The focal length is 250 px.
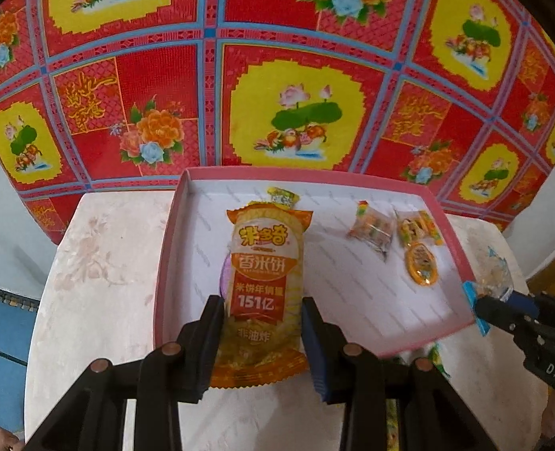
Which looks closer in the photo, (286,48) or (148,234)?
(286,48)

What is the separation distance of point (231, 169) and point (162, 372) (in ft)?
0.618

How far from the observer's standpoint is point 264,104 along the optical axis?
18.1 centimetres

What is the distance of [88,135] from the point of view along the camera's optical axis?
16.5 cm

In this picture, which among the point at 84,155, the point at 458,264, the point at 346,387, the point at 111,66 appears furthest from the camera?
the point at 458,264

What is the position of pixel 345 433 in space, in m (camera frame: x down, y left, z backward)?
(0.055, -0.020, -0.046)

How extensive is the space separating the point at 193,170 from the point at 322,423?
23.3 cm

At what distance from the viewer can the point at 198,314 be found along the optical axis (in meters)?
0.160

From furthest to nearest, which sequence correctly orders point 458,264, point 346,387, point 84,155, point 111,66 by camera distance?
point 458,264 → point 84,155 → point 111,66 → point 346,387

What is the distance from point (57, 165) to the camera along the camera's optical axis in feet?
0.585

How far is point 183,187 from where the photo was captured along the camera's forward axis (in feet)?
0.678

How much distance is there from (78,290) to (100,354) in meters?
0.061

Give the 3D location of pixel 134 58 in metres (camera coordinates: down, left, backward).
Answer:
(-0.127, 0.103, -0.127)

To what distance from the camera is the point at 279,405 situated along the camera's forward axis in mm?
130

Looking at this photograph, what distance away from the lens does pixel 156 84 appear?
5.89 inches

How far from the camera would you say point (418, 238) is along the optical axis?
8.62 inches

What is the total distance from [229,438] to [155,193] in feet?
0.755

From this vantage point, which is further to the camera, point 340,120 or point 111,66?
point 340,120

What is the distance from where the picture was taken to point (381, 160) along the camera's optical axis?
23.4 cm

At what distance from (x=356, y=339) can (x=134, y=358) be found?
165mm

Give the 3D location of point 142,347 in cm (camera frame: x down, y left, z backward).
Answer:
(8.5, 9.4, -13.7)
